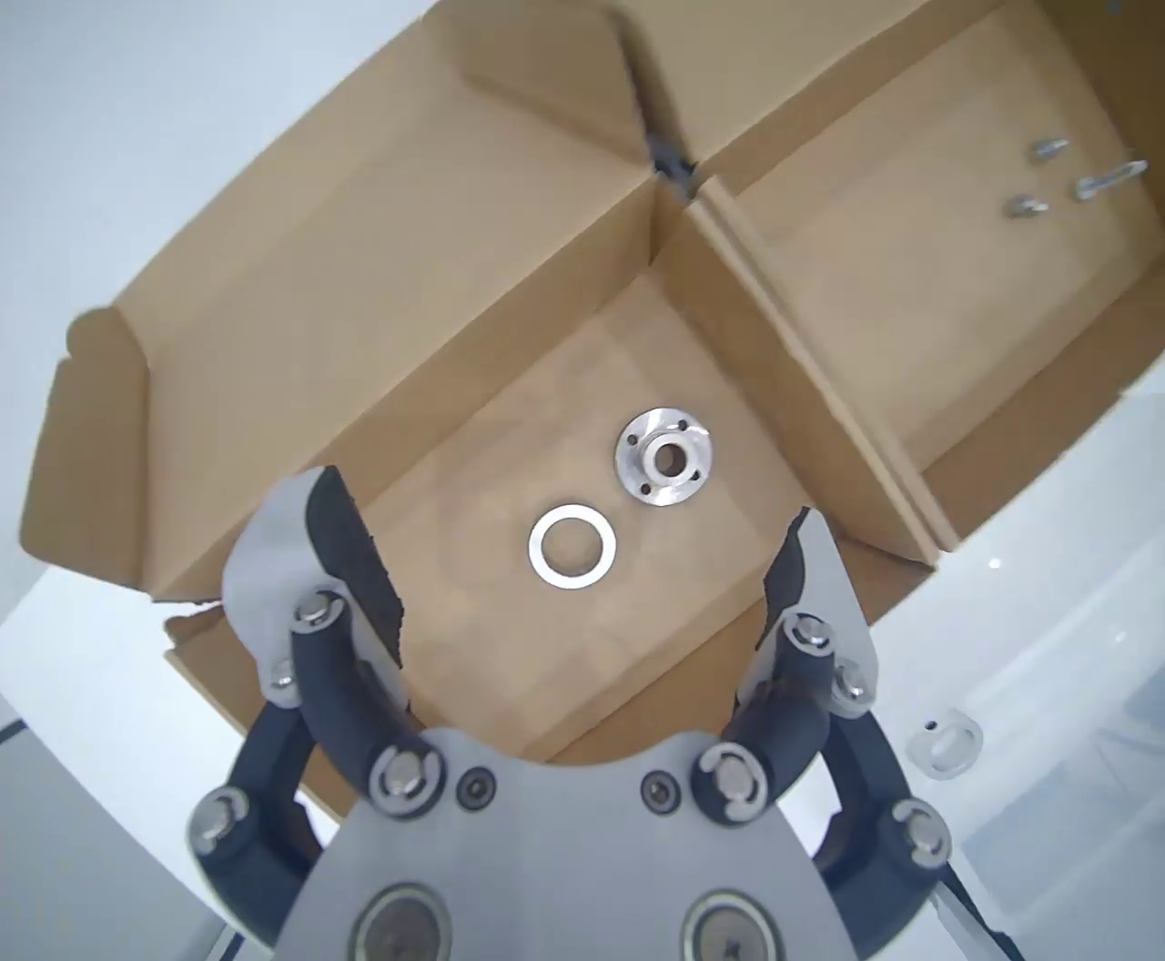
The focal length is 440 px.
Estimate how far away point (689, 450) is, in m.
0.24
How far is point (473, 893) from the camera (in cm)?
4.8
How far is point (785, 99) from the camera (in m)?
0.17
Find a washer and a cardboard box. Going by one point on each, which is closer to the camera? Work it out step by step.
Washer: pixel (572, 511), depth ~ 25.0 cm
Cardboard box: pixel (439, 295), depth ~ 19.7 cm
Compare the depths: 19.7 < 25.0
Closer: cardboard box
